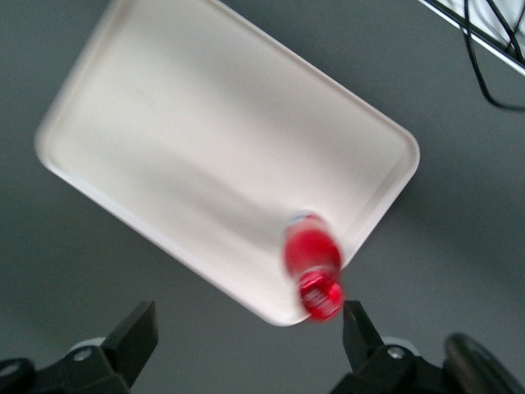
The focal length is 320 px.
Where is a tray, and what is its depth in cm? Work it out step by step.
Position in the image: (189, 139)
Edge pixels: (83, 50), (362, 244)
Span in pixels = √((362 - 83)² + (244 - 50)²) = 340 px
Physical span ≈ 40.2 cm
Distance = focal length · physical span / span in pixels = 320 · 40.2 / 340 = 37.8 cm
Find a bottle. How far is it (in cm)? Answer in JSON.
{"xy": [313, 268], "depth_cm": 23.3}
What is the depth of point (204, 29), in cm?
36.1
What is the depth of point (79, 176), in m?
0.385
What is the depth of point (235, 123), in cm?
36.9
